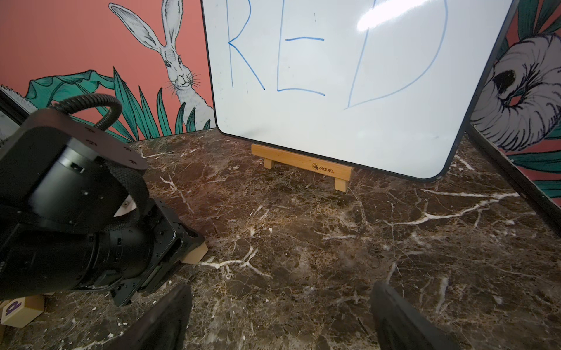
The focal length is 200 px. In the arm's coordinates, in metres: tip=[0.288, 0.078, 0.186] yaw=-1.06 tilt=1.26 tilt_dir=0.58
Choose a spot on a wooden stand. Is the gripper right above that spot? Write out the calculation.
Wooden stand: pixel (322, 166)
Going straight down, the gripper lands at: (310, 349)
Offset right in the image ~ 0.047 m
Offset up in the image ~ 0.208 m
Image right, in the arm's axes = (cos(yaw), sin(yaw)) = (cos(-1.06), sin(-1.06)) = (0.489, -0.872)
Image up, in the arm's axes = (-sin(yaw), cos(yaw)) = (0.872, 0.489)
Move = offset right * image right + offset up * image up = 0.047 * (0.489, -0.872) + 0.208 * (0.872, 0.489) = (0.204, 0.061) m
Target = tip + move = (0.288, 0.078) + (0.204, 0.061) = (0.492, 0.139) m
Length of the move = sqrt(0.204**2 + 0.061**2) = 0.213 m
Lined up (within 0.02 m)? 0.213 >= 0.02, so no
